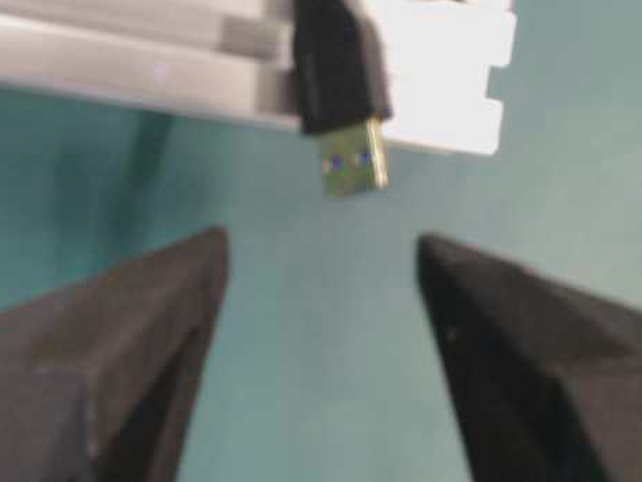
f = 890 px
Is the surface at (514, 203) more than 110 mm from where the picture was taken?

yes

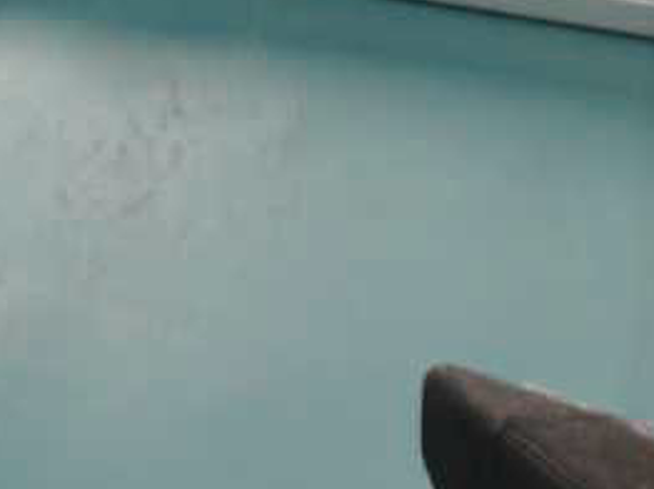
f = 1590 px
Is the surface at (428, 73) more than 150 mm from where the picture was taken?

yes

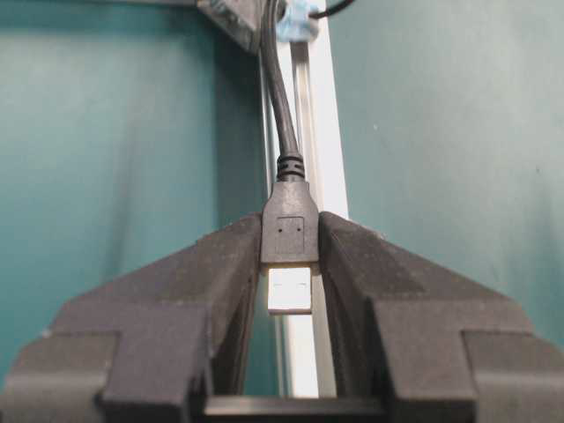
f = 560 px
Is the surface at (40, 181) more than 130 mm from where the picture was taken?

yes

